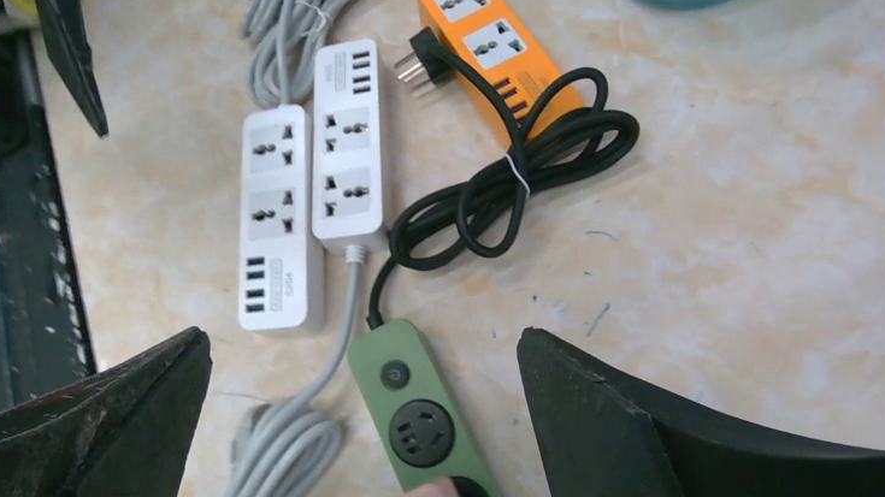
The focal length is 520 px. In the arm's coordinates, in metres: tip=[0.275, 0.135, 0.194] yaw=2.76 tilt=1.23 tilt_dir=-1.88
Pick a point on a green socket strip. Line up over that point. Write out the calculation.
Green socket strip: pixel (431, 447)
Spot straight below the gripper: (426, 401)
Error right in the picture ≈ 0.002 m
Error up in the picture ≈ -0.025 m
Picture right, in the arm's axes = (cos(yaw), sin(yaw)) = (cos(2.76), sin(2.76)) = (-0.928, 0.372)
Picture up, in the arm's axes = (-sin(yaw), cos(yaw)) = (-0.372, -0.928)
Move = error right × picture right + error up × picture up = 0.002 × (-0.928, 0.372) + (-0.025) × (-0.372, -0.928) = (0.007, 0.024) m
Goal = tip + move = (0.275, 0.135) + (0.007, 0.024) = (0.282, 0.159) m
Length of the move = √(0.007² + 0.024²) = 0.025 m
Lined up before the move (within 0.02 m)? 0.025 ≥ 0.02, so no
